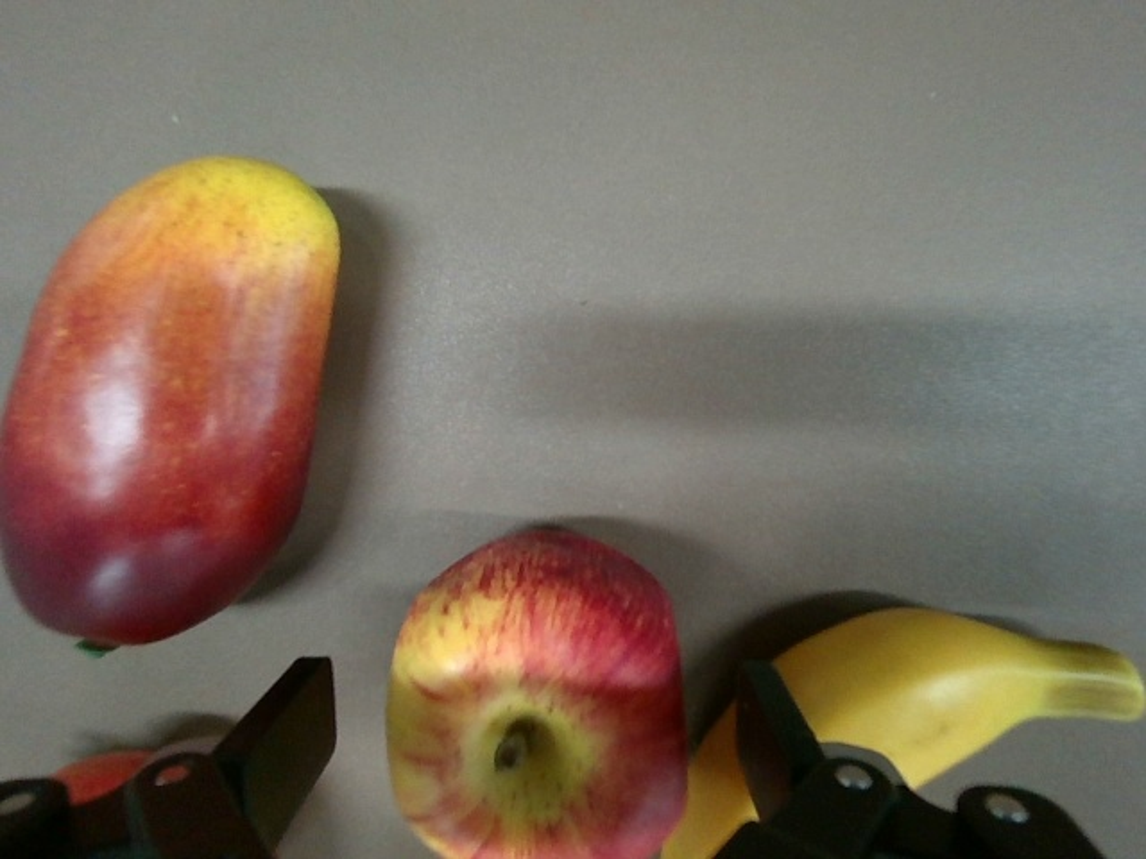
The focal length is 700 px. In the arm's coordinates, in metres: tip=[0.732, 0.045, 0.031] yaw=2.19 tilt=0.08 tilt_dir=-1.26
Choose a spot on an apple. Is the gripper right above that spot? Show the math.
Apple: pixel (534, 705)
Where the gripper would land: (535, 699)
Error right in the image ≈ 0.004 m
Error up in the image ≈ 0.013 m
Image right, in the arm's axes = (cos(yaw), sin(yaw)) = (cos(2.19), sin(2.19)) = (-0.580, 0.814)
Image up, in the arm's axes = (-sin(yaw), cos(yaw)) = (-0.814, -0.580)
Move = error right × image right + error up × image up = 0.004 × (-0.580, 0.814) + 0.013 × (-0.814, -0.580) = (-0.013, -0.004) m
Goal = tip + move = (0.732, 0.045) + (-0.013, -0.004) = (0.719, 0.041) m
Distance to move = √((-0.013)² + (-0.004)²) = 0.014 m
Lined up (within 0.02 m)? 0.014 < 0.02, so yes
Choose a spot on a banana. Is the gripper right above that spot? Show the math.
Banana: pixel (914, 684)
Where the gripper would land: (535, 699)
Error right in the image ≈ 0.088 m
Error up in the image ≈ 0.004 m
Image right, in the arm's axes = (cos(yaw), sin(yaw)) = (cos(2.19), sin(2.19)) = (-0.580, 0.814)
Image up, in the arm's axes = (-sin(yaw), cos(yaw)) = (-0.814, -0.580)
Move = error right × image right + error up × image up = 0.088 × (-0.580, 0.814) + 0.004 × (-0.814, -0.580) = (-0.054, 0.069) m
Goal = tip + move = (0.732, 0.045) + (-0.054, 0.069) = (0.678, 0.114) m
Distance to move = √((-0.054)² + 0.069²) = 0.088 m
Lined up (within 0.02 m)? 0.088 ≥ 0.02, so no
